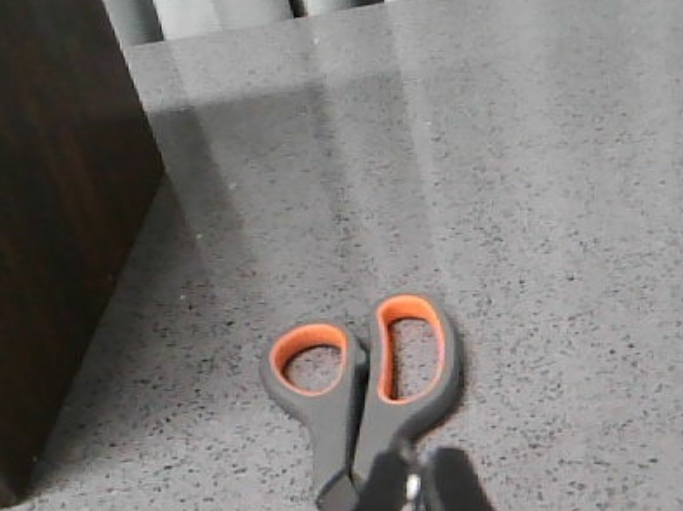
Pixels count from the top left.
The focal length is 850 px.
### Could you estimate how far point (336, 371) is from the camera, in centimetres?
roughly 33.5 cm

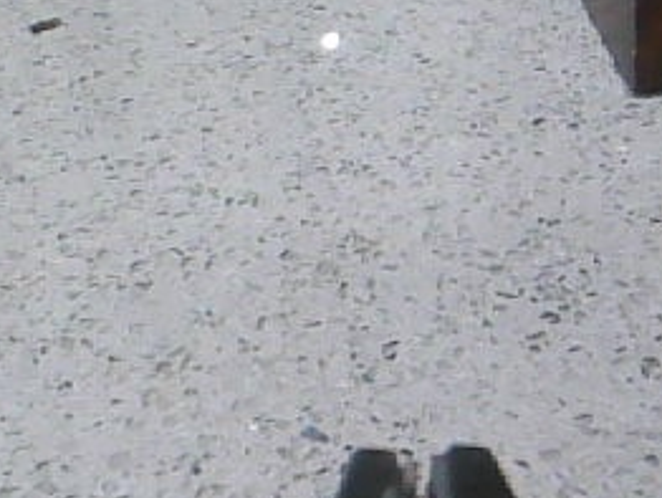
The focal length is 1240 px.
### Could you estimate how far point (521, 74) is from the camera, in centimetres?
roughly 27.4 cm

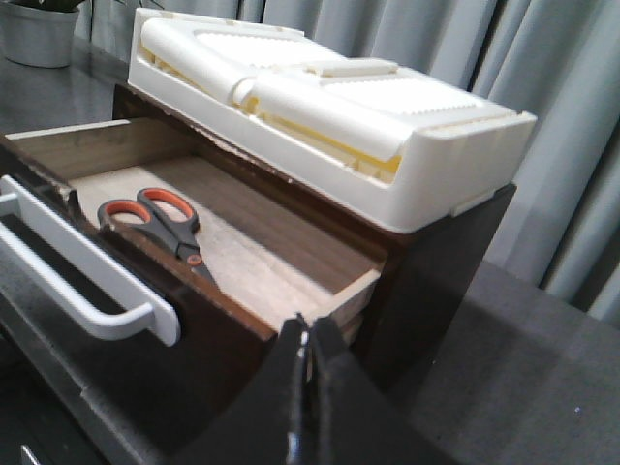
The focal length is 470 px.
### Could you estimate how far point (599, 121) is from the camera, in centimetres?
roughly 67.1 cm

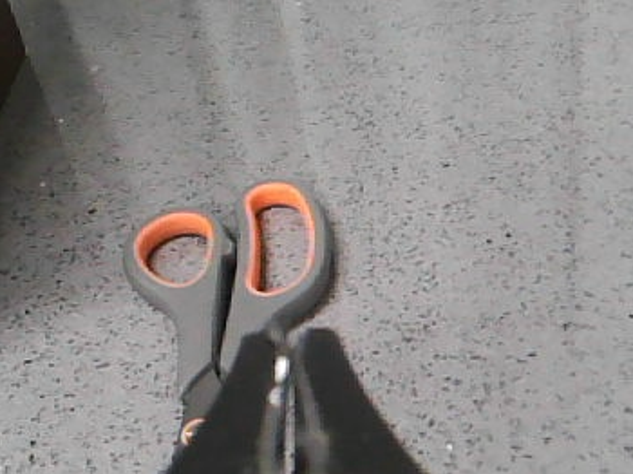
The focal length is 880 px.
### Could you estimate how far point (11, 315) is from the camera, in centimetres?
roughly 32.9 cm

